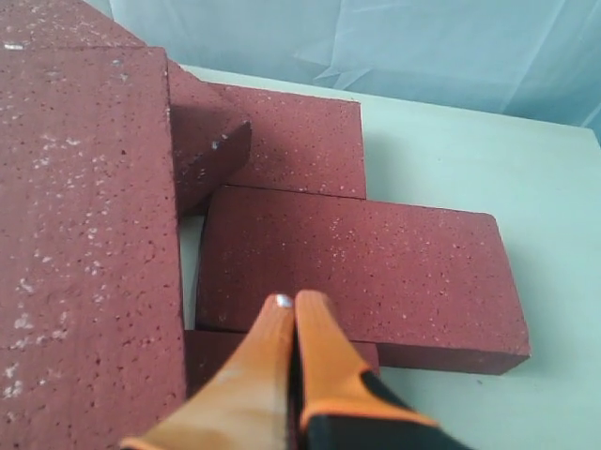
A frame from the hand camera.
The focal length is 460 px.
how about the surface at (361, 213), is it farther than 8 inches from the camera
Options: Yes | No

Yes

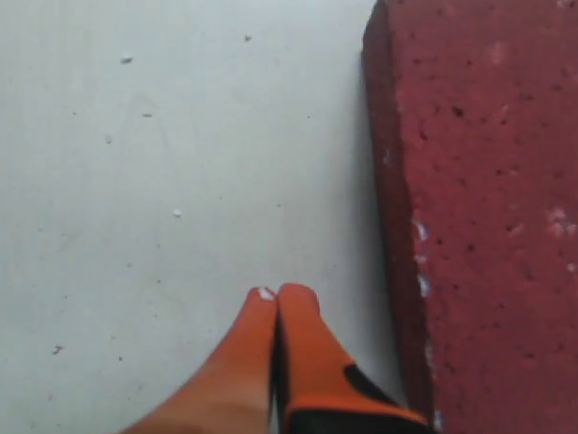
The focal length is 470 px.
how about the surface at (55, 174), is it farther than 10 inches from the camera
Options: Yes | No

No

